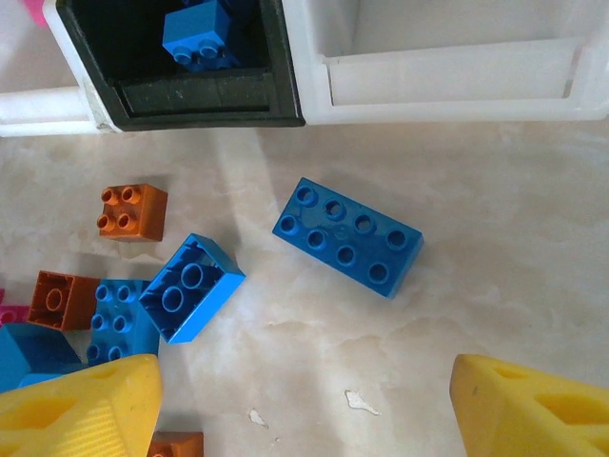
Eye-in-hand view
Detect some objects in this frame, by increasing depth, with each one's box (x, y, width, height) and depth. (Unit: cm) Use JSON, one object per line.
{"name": "white plastic bin", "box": [283, 0, 326, 124], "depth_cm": 15.6}
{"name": "blue toy brick", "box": [273, 178, 150, 120], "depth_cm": 16.2}
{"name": "blue toy brick", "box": [163, 0, 67, 67], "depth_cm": 18.7}
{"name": "blue toy brick", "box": [141, 234, 104, 110], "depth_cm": 19.6}
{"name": "blue toy brick", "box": [87, 280, 73, 86], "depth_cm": 20.1}
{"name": "black plastic bin", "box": [57, 0, 247, 131], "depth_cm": 20.4}
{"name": "blue toy brick", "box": [0, 324, 83, 69], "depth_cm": 21.0}
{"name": "orange toy brick", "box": [97, 184, 70, 58], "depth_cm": 21.8}
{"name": "orange toy brick", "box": [27, 271, 73, 60], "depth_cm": 21.8}
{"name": "pink toy brick", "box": [0, 288, 29, 40], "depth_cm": 23.0}
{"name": "white plastic bin", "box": [0, 0, 100, 136], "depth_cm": 23.5}

